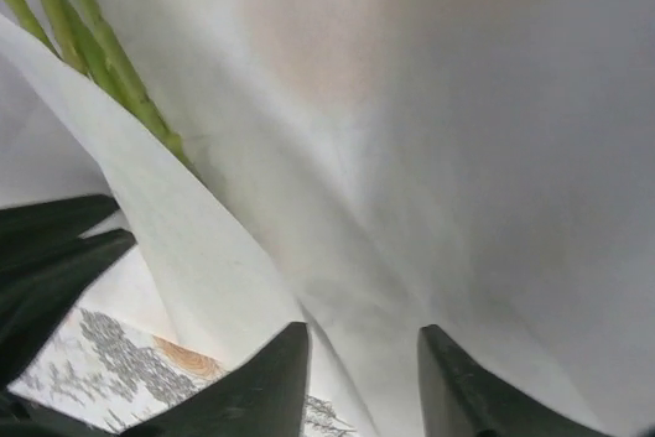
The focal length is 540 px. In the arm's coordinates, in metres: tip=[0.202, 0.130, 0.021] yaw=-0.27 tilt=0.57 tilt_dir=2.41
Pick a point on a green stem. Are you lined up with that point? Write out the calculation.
Green stem: pixel (20, 5)
Spot straight below the gripper: (398, 295)
Offset right in the image ≈ -0.130 m
Offset up in the image ≈ 0.073 m
Image right, in the arm's axes = (cos(yaw), sin(yaw)) = (cos(-0.27), sin(-0.27)) = (0.964, -0.267)
Image up, in the arm's axes = (-sin(yaw), cos(yaw)) = (0.267, 0.964)
Move = offset right * image right + offset up * image up = -0.130 * (0.964, -0.267) + 0.073 * (0.267, 0.964) = (-0.106, 0.105) m
New position = tip + move = (0.202, 0.130) + (-0.106, 0.105) = (0.096, 0.235) m
Length of the move = sqrt((-0.106)^2 + 0.105^2) = 0.149 m
Lined up (within 0.02 m)? 0.149 >= 0.02, so no
